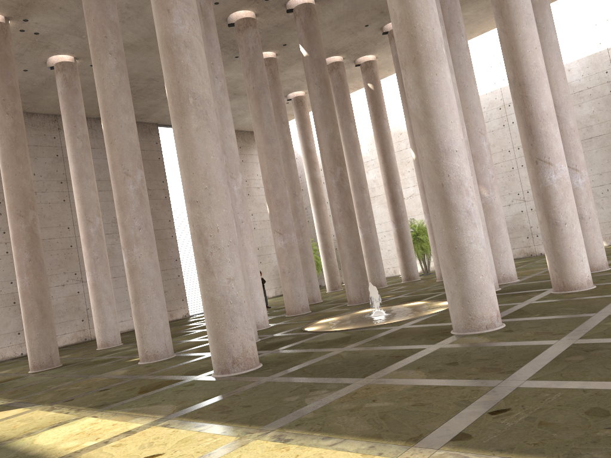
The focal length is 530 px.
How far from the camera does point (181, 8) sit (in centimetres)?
926

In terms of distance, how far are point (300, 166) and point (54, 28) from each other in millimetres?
19287

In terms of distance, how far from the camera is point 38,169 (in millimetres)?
23483

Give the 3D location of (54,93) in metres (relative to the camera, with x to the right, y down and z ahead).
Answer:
(-10.49, -5.65, 22.12)

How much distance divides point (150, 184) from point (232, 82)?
280 inches

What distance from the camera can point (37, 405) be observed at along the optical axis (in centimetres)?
929

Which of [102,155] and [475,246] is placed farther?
[102,155]

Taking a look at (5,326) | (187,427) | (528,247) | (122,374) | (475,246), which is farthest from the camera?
(528,247)

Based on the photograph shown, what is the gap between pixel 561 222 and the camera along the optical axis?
11200 millimetres

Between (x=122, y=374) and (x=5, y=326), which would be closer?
(x=122, y=374)

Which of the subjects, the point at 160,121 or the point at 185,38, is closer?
the point at 185,38

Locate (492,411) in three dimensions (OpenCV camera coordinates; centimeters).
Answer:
(166, 162, 470)

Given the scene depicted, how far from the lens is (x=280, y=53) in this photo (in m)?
22.3

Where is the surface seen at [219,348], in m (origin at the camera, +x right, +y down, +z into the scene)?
(-1.44, 2.00, 8.85)

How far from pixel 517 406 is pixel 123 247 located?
10103mm

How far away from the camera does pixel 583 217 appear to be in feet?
46.2

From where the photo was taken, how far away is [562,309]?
30.5 feet

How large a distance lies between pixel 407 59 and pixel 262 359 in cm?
593

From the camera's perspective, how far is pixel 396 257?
30078mm

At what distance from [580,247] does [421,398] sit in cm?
745

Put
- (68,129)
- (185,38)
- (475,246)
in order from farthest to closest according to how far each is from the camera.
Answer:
1. (68,129)
2. (185,38)
3. (475,246)

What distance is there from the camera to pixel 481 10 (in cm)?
2163

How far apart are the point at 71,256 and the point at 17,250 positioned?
9097 millimetres
